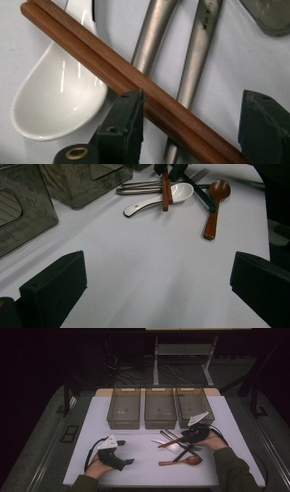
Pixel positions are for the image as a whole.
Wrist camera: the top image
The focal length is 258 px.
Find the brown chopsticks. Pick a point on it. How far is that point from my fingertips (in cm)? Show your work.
Where the fingertips would meet: at (186, 105), depth ≈ 11.2 cm
Brown chopsticks: at (111, 70), depth ≈ 11.7 cm
Forward = object depth − fingertip depth = 11.7 − 11.2 = 0.5 cm
Right of the fingertips ≈ -3.4 cm
Down from the fingertips ≈ -1.5 cm
Total distance = √(forward² + right² + down²) = √(0.5² + (-3.4)² + (-1.5)²) = 3.7 cm
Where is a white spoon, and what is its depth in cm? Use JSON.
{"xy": [55, 93], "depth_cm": 12.4}
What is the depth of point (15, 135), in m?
0.128
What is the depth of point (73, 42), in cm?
12.4
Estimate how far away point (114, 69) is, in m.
0.117
